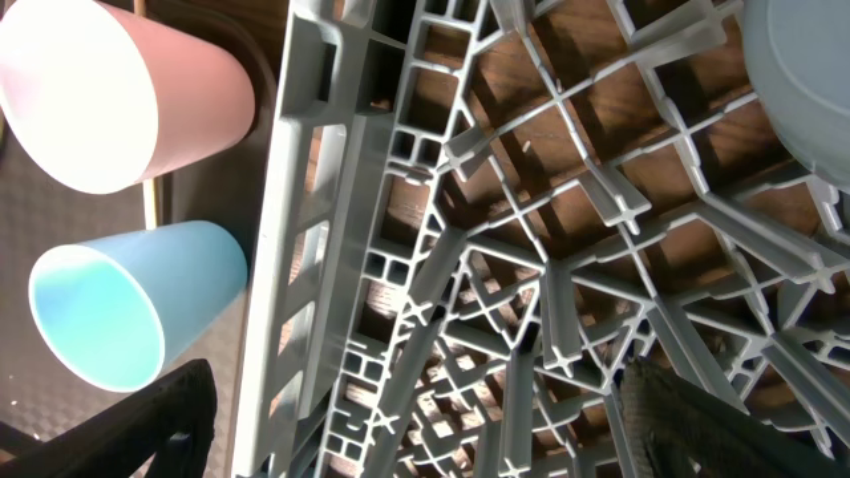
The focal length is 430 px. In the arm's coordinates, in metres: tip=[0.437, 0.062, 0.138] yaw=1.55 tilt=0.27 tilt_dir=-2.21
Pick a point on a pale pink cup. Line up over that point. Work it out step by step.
Pale pink cup: at (128, 94)
Spot straight below the gripper: (479, 239)
Gap right in the image ≈ -0.131 m
Gap up in the image ≈ 0.067 m
Image right, in the arm's axes = (cos(yaw), sin(yaw)) = (cos(1.55), sin(1.55)) = (0.021, 1.000)
Image up, in the arm's axes = (-sin(yaw), cos(yaw)) = (-1.000, 0.021)
Move = gap right × image right + gap up × image up = -0.131 × (0.021, 1.000) + 0.067 × (-1.000, 0.021) = (-0.070, -0.130) m
New position = tip + move = (0.437, 0.062) + (-0.070, -0.130) = (0.367, -0.068) m
Distance to move = √((-0.070)² + (-0.130)²) = 0.148 m
Already lined up (within 0.02 m)? 0.148 ≥ 0.02, so no
